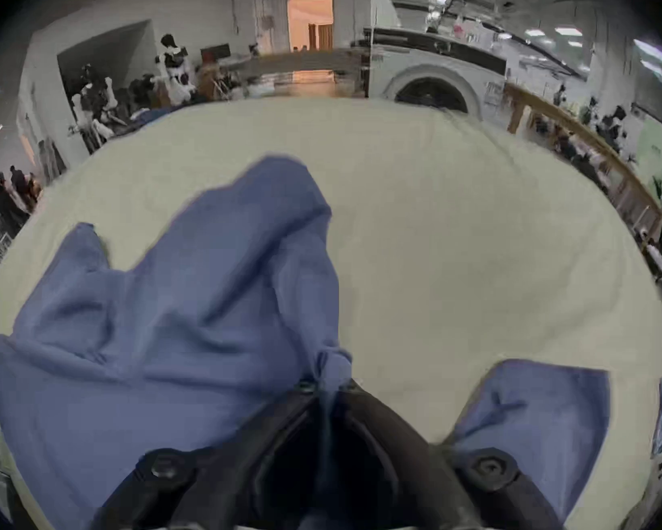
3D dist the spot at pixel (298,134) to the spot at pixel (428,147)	20.7 cm.
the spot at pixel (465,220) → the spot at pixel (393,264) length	10.3 cm.
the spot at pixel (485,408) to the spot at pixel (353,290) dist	14.6 cm.
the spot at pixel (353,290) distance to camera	17.7 cm.
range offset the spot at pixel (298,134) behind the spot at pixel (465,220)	13.5 cm.
